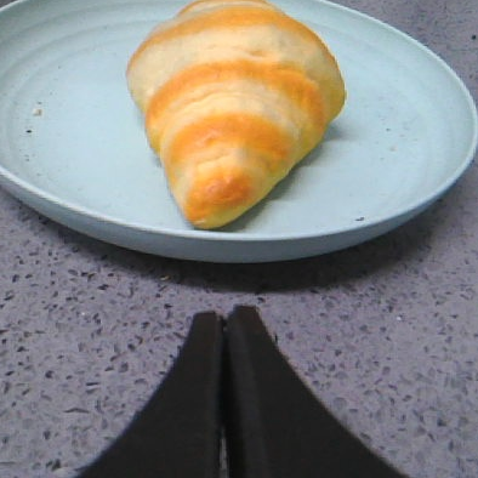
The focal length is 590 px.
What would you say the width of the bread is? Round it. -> It measures about 8 cm.
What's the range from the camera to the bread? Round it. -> About 20 cm from the camera.
